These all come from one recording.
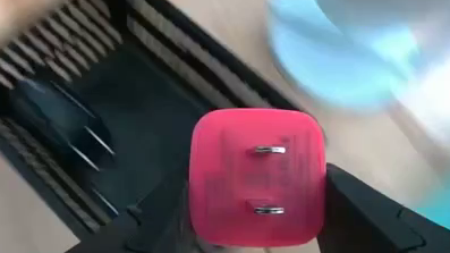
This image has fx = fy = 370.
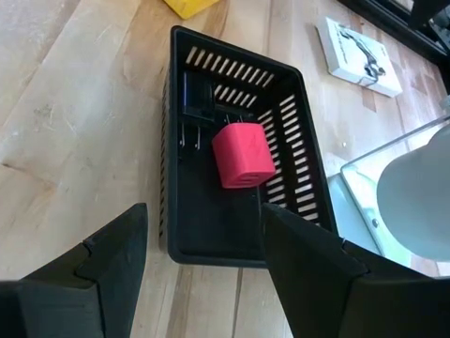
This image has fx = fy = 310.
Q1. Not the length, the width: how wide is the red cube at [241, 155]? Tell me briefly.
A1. Roughly 3.9 cm.

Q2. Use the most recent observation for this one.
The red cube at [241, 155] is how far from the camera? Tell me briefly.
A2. Maybe 21.1 cm.

